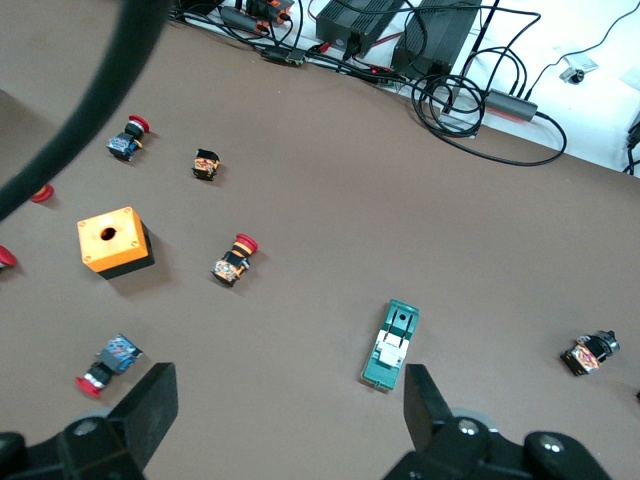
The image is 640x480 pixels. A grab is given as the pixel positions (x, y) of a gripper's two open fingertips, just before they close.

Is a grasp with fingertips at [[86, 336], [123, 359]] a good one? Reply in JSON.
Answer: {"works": false, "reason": "finger_hits_object"}

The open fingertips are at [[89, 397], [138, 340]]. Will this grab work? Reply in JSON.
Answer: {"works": true}

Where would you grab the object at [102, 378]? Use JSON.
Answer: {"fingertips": [[98, 348], [126, 386]]}

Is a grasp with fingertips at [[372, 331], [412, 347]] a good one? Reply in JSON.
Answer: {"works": true}

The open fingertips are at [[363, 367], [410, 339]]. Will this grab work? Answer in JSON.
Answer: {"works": false, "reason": "too_narrow"}

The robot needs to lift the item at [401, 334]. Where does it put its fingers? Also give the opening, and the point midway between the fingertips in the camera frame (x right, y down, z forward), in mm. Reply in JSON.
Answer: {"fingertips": [[369, 335], [412, 353]], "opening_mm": 63, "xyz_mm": [95, 140, 541]}

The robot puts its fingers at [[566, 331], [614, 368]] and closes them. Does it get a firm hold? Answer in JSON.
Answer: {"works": true}

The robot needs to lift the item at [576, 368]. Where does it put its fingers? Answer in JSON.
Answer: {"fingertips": [[572, 333], [603, 368]]}

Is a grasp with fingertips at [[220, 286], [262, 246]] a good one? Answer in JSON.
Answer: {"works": true}

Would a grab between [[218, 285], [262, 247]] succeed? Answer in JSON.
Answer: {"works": true}

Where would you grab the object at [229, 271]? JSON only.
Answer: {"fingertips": [[210, 275], [261, 246]]}

